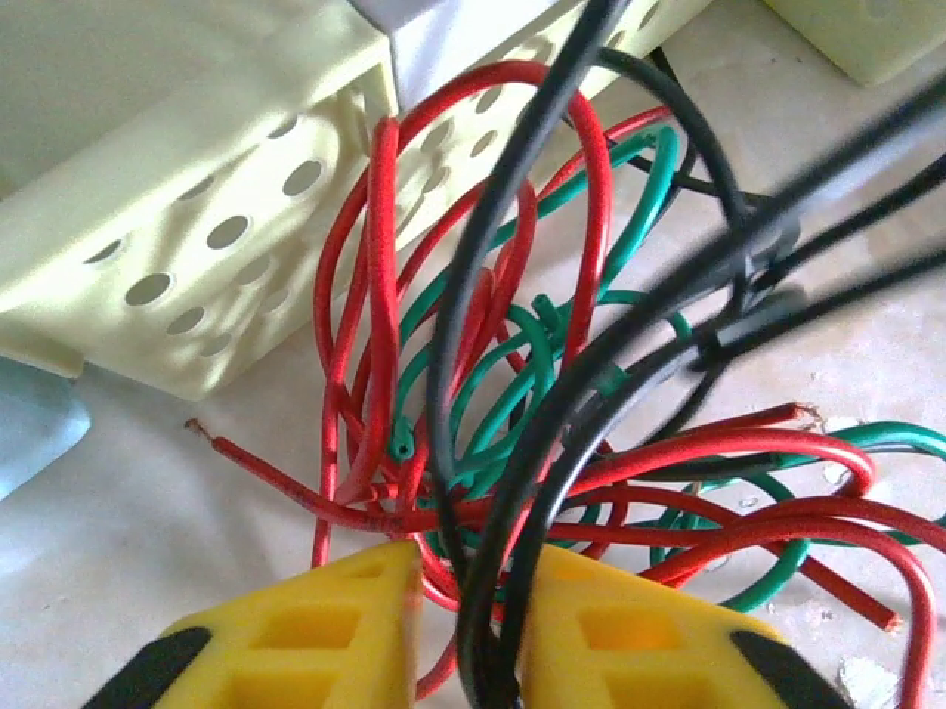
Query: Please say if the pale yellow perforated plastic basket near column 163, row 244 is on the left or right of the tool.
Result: Hmm, left.
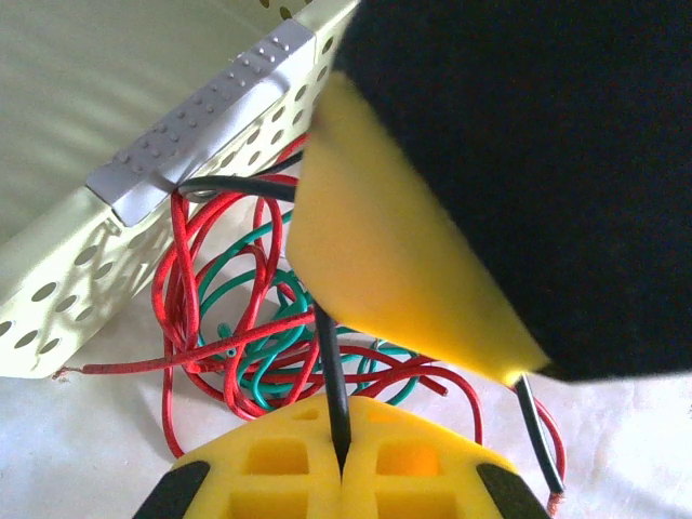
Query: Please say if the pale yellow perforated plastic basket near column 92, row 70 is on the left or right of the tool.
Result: Hmm, left.
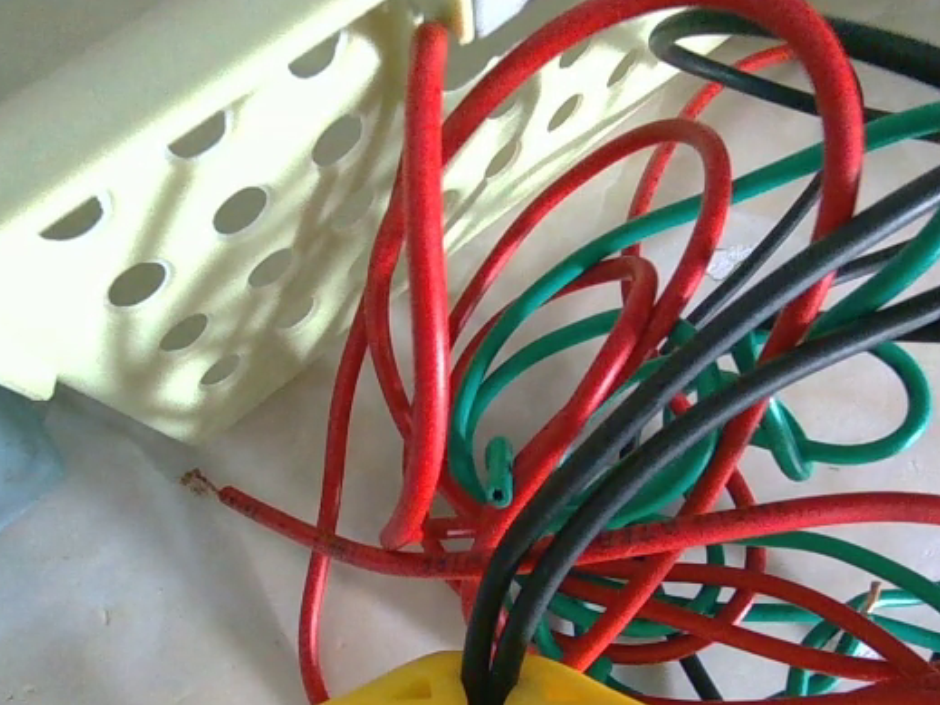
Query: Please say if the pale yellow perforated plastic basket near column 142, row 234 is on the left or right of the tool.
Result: Hmm, left.
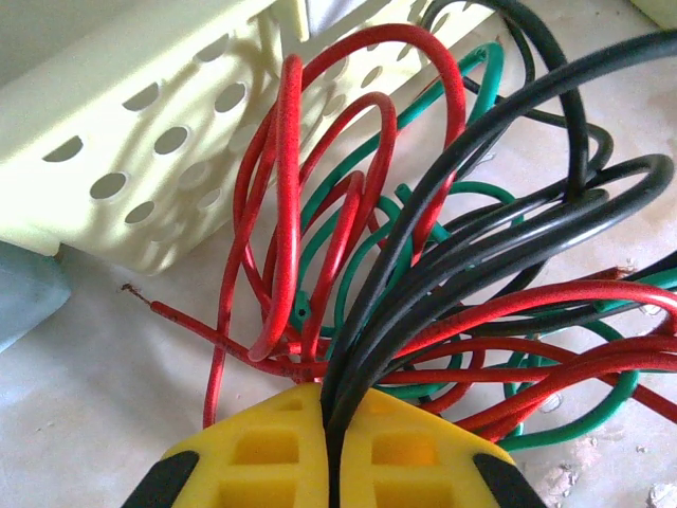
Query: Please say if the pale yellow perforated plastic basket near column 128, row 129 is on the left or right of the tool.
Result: Hmm, left.
